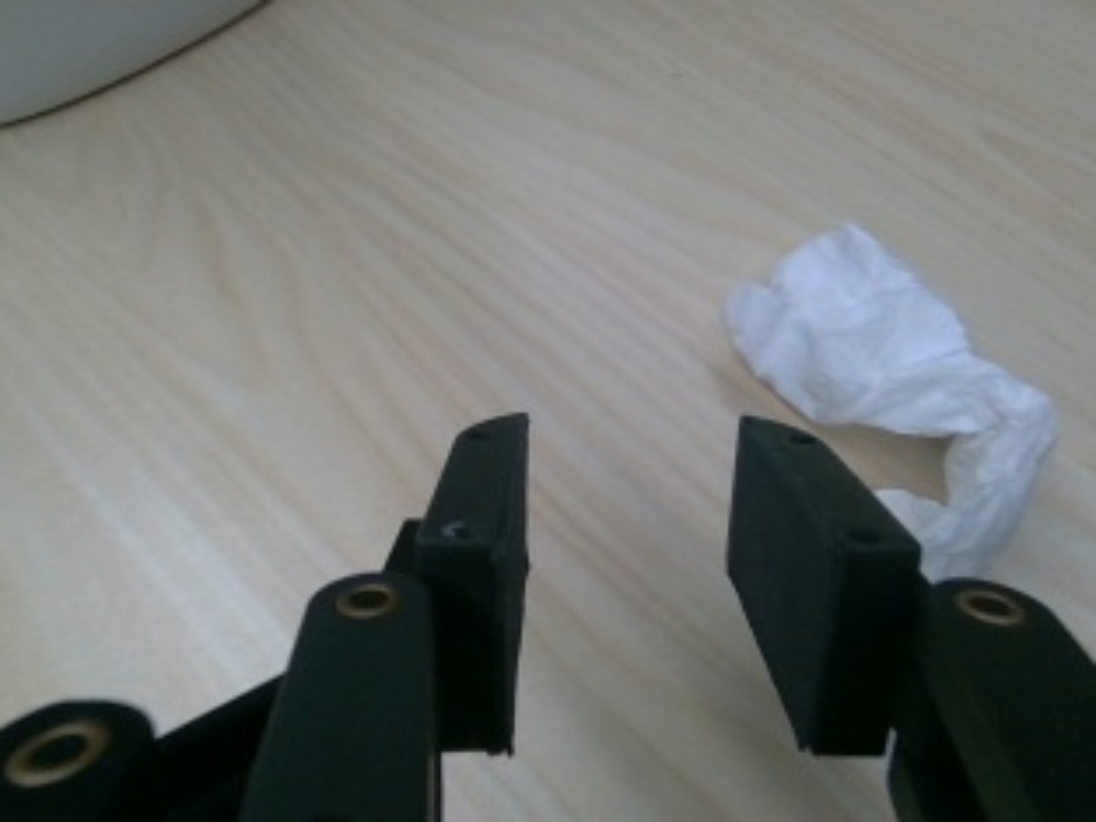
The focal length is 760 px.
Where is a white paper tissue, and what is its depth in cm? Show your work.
Position in the image: (849, 337)
Edges: (789, 255), (1017, 521)
Span in the image = √((1017 − 789)² + (521 − 255)²) = 350 px
Physical span ≈ 7.6 cm
Depth = focal length × physical span ÷ span in the image = 760 × 7.6 ÷ 350 = 16.5 cm
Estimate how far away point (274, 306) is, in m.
0.207
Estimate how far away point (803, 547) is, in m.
0.079
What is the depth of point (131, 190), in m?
0.230
